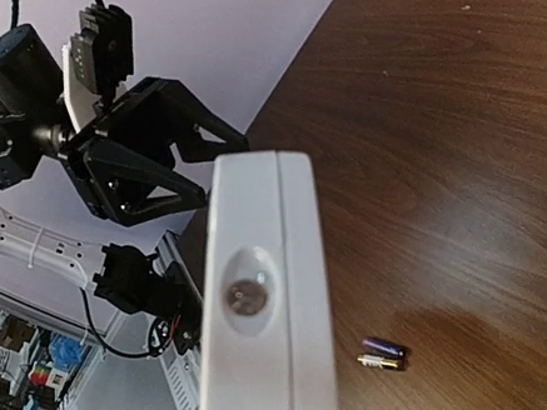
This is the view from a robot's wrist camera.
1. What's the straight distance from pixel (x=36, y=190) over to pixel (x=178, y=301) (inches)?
about 13.5 inches
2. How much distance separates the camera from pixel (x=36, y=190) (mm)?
about 702 millimeters
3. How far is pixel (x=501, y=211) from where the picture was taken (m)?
about 0.325 meters
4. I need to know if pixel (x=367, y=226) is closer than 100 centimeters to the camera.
yes
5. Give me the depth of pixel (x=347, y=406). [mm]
about 354 millimeters
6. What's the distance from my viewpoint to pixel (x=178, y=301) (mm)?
about 641 millimeters
